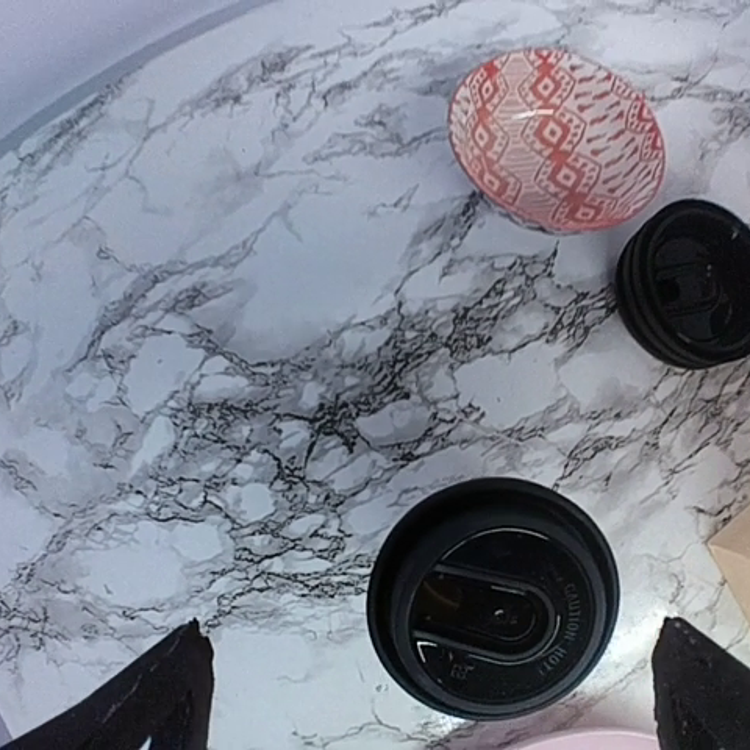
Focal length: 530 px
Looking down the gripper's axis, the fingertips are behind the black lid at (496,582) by 56 millimeters.
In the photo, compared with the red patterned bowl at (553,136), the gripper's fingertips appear lower.
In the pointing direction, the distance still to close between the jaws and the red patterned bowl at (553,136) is 267 millimeters.
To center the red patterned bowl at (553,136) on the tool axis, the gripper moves 76 millimeters to the right and 103 millimeters up.
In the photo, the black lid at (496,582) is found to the right of the gripper.
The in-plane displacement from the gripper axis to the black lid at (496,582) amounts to 21 millimeters to the right and 35 millimeters down.
